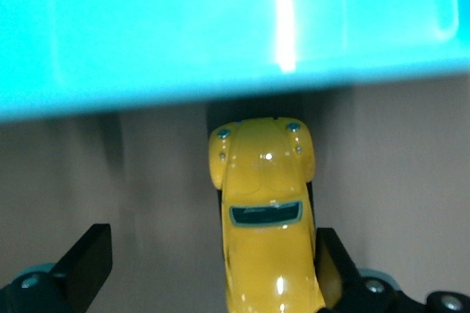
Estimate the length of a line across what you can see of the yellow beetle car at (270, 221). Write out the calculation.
Actual size ≈ 4.0 cm
Endpoints: (222, 225), (313, 219)
Size in pixels = sqrt((313 - 222)^2 + (225 - 219)^2) = 91 px
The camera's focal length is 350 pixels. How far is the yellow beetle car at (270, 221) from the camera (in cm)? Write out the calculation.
Depth = focal length * actual size / size in pixels = 350 * 4.0 / 91 = 15.4 cm
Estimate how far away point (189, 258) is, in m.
0.180
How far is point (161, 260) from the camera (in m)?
0.181
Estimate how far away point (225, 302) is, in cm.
18.1
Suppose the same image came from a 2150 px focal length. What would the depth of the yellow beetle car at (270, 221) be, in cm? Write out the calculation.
Depth = focal length * actual size / size in pixels = 2150 * 4.0 / 91 = 94.5 cm
